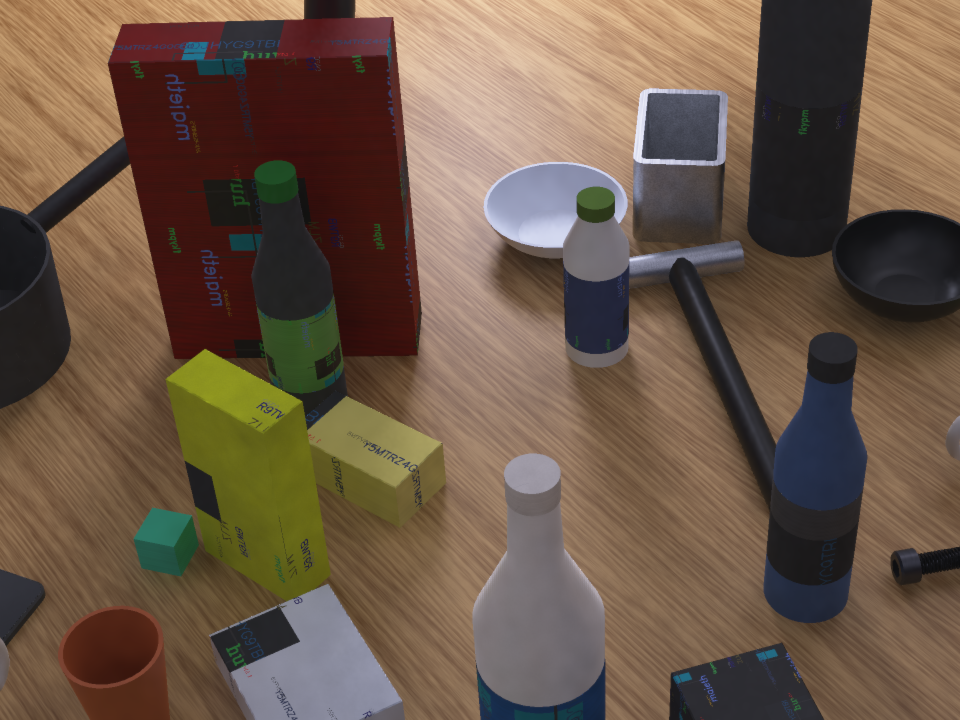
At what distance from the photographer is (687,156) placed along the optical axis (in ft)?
5.274

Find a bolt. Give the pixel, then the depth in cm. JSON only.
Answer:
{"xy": [922, 563], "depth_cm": 122.0}

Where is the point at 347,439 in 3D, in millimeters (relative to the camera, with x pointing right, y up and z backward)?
(-101, -60, -1306)

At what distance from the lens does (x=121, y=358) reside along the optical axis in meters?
1.458

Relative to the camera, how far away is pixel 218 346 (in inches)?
56.75

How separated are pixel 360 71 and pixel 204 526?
1.157ft

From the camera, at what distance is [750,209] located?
1.524 metres

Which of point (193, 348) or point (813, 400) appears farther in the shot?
point (193, 348)

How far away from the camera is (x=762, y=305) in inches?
57.75

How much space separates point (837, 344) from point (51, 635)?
592mm

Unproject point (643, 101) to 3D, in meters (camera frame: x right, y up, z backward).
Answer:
(0.148, 0.234, -1.557)

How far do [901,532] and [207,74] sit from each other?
61.2 centimetres

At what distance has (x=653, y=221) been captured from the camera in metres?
1.525

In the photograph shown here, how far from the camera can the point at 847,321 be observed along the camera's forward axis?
1.446 meters

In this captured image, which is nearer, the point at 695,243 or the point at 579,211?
the point at 579,211

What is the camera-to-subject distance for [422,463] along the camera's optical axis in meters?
1.285

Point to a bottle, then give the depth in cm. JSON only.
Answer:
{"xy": [294, 295], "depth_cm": 128.9}

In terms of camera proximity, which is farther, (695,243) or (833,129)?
(695,243)

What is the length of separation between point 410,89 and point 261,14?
9.21 inches
